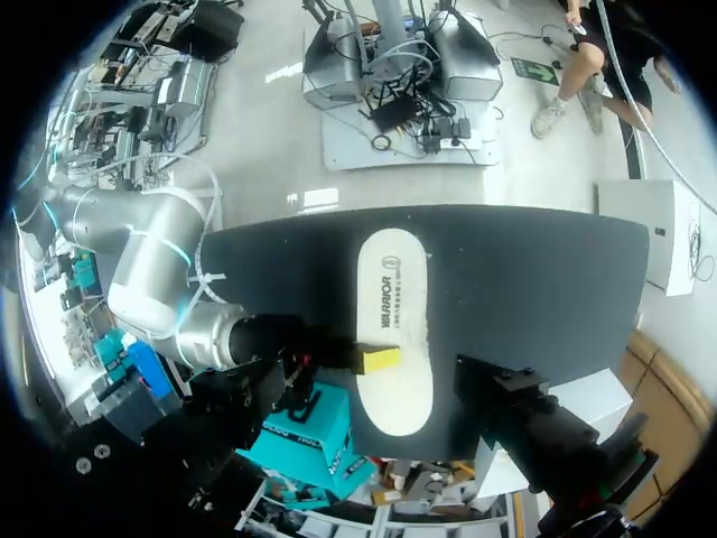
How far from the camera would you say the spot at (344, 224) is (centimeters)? 39.2 centimeters from the camera.
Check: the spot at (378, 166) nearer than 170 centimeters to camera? Yep
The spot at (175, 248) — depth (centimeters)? I'd estimate 20.2 centimeters.
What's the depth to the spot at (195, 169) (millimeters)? About 1234 millimeters from the camera.
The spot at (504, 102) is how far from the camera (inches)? Somewhere near 31.0 inches.
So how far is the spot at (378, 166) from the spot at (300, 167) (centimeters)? Roughly 39.5 centimeters.
